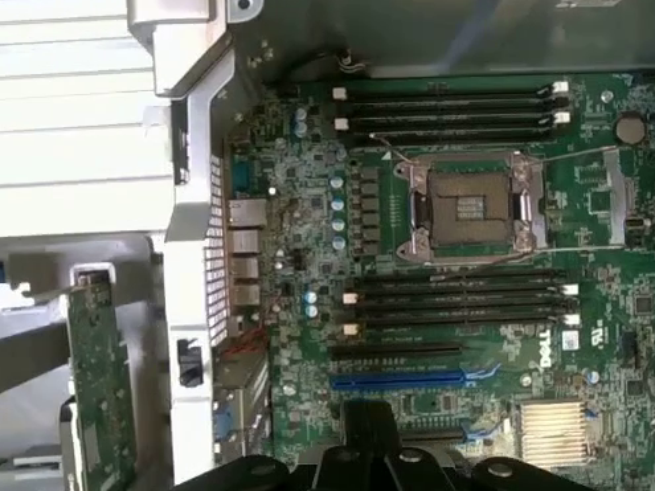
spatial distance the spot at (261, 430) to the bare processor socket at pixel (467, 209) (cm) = 20
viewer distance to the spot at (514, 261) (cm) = 36
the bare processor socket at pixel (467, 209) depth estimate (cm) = 36
